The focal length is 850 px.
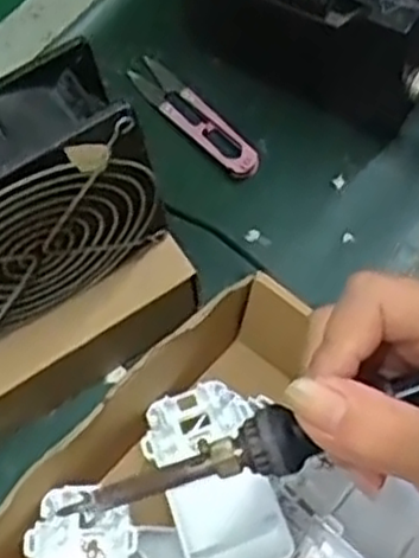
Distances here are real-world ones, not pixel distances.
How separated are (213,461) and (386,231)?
9.02 inches

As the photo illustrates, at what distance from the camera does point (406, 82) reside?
469mm

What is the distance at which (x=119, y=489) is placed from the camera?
0.960 ft

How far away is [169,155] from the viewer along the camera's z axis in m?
0.505

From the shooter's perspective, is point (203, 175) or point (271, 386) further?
point (203, 175)

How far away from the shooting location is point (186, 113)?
0.509 m

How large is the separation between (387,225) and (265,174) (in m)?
0.076

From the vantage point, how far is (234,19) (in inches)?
18.86

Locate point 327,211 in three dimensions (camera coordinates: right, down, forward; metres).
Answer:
(0.067, -0.039, 0.484)

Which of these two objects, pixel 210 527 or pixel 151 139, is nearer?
pixel 210 527

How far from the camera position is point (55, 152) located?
0.307m

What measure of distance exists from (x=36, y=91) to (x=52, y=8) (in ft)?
0.792

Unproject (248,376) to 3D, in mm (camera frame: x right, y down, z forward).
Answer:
(21, 51, 454)

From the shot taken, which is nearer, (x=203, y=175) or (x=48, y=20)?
(x=203, y=175)

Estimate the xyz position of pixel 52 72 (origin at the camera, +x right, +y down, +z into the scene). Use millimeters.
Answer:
(-61, -81, 330)

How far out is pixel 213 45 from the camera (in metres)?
0.503

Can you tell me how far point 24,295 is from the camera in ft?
1.263

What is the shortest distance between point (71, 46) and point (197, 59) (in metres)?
0.200

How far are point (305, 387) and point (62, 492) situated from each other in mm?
165

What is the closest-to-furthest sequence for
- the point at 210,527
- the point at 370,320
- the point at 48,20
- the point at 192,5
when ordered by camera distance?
the point at 370,320
the point at 210,527
the point at 192,5
the point at 48,20

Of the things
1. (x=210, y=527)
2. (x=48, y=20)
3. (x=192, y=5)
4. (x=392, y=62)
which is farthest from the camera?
(x=48, y=20)

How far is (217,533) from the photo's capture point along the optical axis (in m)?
0.370

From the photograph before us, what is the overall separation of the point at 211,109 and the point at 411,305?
0.262 meters
